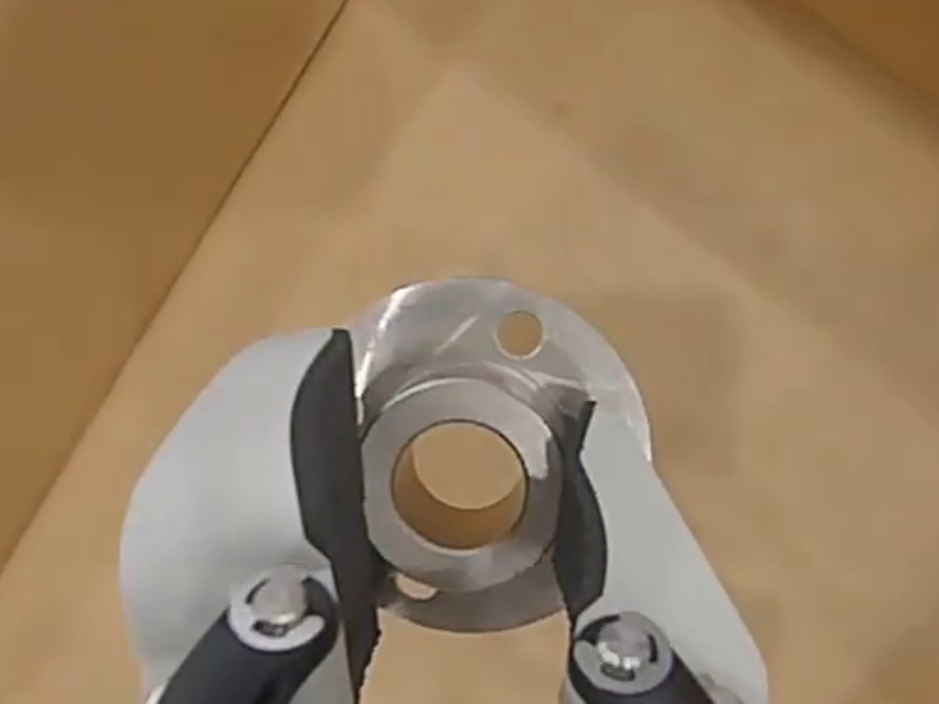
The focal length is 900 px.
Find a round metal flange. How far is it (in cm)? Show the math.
Pixel: (493, 356)
Edges: (491, 280), (520, 623)
Span in pixels = √((520 - 491)² + (623 - 280)²) = 344 px
True span ≈ 5.1 cm
Distance from the camera = focal length · true span / span in pixels = 900 · 5.1 / 344 = 13.3 cm
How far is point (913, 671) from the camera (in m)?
0.176
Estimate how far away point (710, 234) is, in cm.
17.4
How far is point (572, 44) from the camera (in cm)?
17.6
